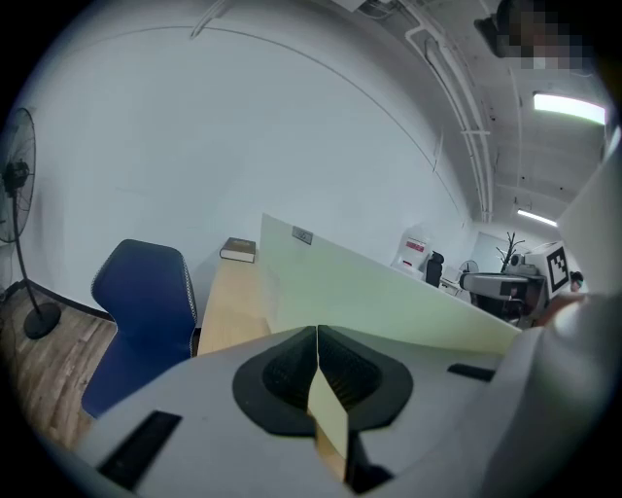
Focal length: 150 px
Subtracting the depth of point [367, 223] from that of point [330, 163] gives -30.9 centimeters.
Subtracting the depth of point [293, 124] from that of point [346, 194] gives 31.2 centimeters.
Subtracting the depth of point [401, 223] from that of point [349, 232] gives -27.7 centimeters.
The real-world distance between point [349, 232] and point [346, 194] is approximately 30.5 centimeters.
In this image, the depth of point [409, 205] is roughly 139.5 centimeters.
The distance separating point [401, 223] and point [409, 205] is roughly 22.2 centimeters.
